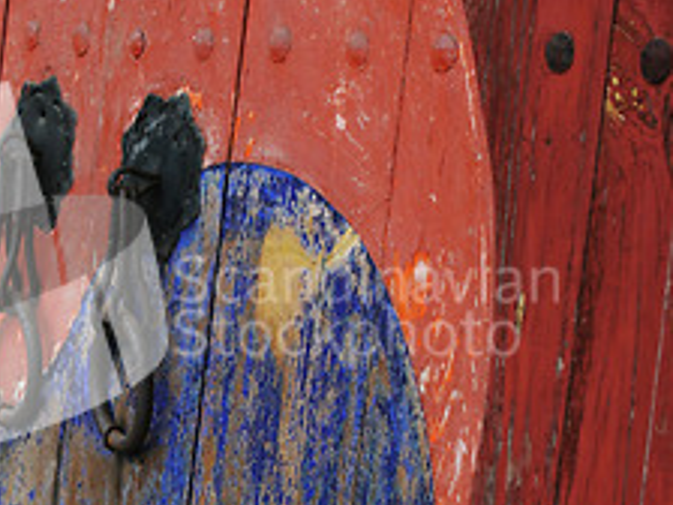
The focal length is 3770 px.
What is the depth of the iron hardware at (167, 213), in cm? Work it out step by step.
Edges: (163, 97), (128, 457)
Physical size ≈ 21.0 cm
Size in pixels = √((163 − 128)² + (457 − 97)²) = 362 px
Distance = focal length × physical size / size in pixels = 3770 × 21.0 / 362 = 218.7 cm
